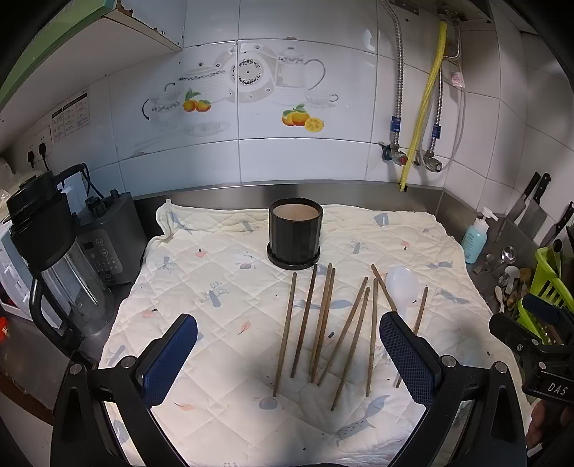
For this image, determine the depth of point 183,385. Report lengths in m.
0.240 m.
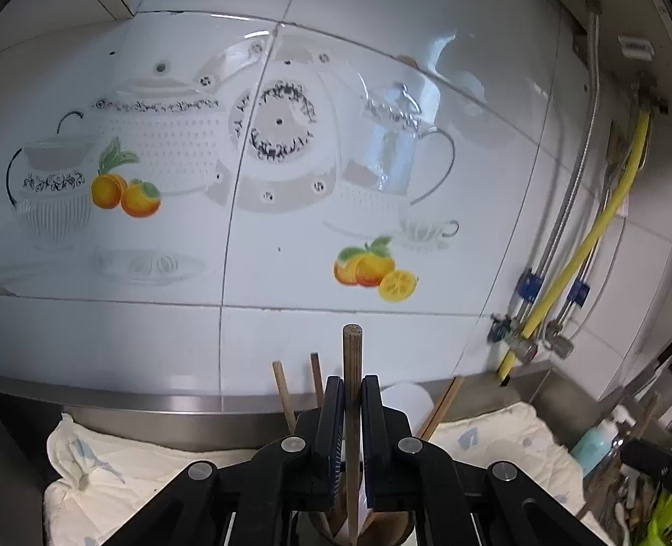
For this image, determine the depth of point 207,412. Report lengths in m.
0.270 m.
